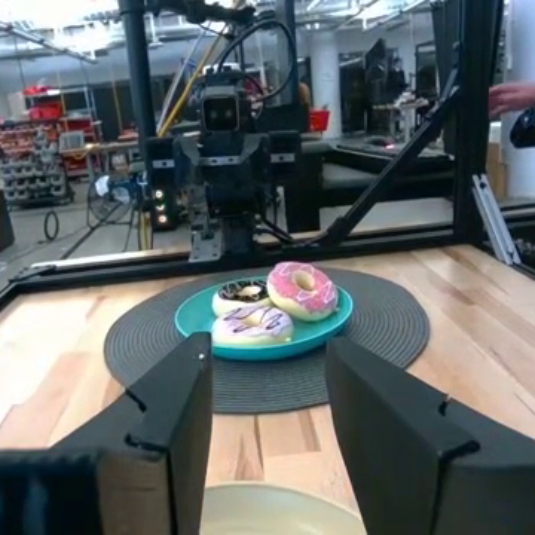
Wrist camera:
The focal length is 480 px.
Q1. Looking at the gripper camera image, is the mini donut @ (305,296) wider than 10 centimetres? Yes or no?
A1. No

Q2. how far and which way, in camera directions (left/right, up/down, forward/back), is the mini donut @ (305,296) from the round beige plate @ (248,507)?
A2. Right: 6.0 centimetres; up: 10.6 centimetres; forward: 19.0 centimetres

